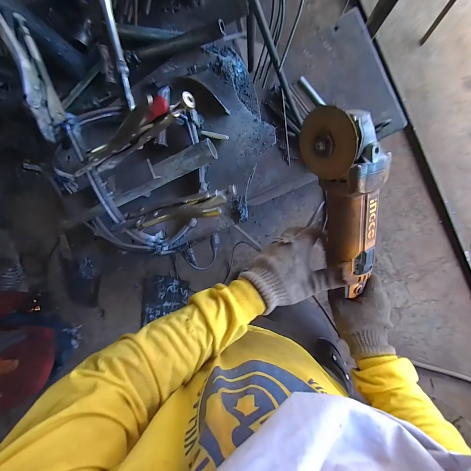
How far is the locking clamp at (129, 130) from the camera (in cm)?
27.1
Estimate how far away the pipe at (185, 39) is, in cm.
39.8
